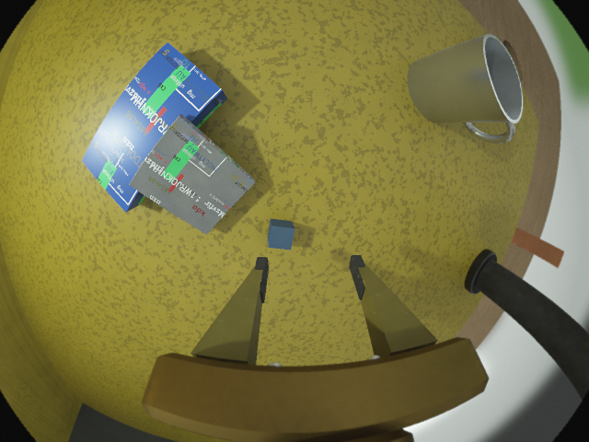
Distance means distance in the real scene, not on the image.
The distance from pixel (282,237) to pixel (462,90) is 0.202 m.
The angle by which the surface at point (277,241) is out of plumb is 90 deg.
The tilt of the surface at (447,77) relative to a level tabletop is 90 deg.
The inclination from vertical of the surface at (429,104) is 0 deg.
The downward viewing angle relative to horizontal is 69 deg.
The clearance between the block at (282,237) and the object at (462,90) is 0.182 m.
